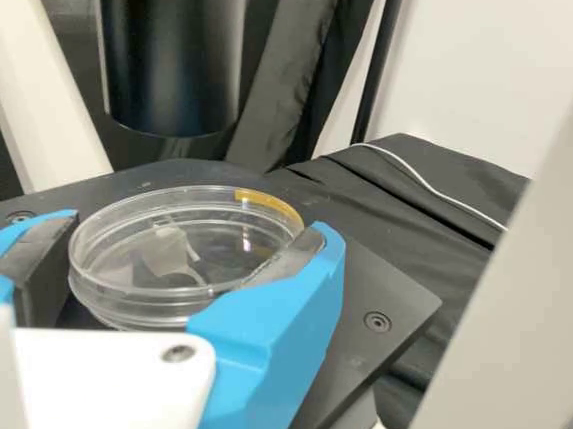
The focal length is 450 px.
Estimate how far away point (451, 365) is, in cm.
8.8
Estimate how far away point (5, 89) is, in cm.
24.3
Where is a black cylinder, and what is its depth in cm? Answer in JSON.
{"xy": [172, 9], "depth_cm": 12.7}
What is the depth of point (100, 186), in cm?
24.3
